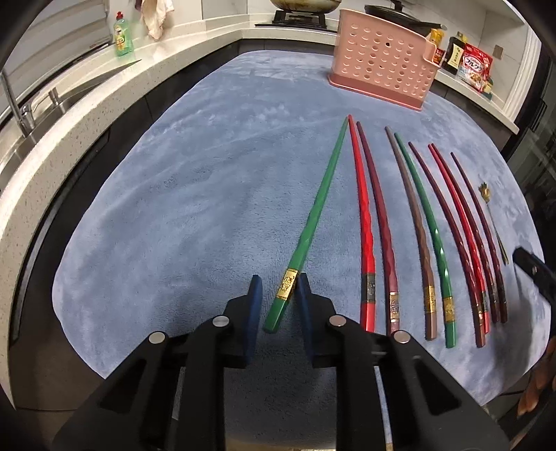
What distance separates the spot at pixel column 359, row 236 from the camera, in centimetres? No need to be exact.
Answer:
15 centimeters.
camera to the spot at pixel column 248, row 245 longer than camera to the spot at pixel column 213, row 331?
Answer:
Yes.
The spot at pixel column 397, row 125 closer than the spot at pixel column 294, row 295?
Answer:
No.
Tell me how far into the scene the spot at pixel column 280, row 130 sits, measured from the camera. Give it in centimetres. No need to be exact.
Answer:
20 centimeters.
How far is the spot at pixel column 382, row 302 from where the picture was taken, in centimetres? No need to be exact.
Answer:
12 centimeters.
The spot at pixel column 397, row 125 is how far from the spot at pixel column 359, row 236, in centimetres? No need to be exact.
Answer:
20 centimeters.
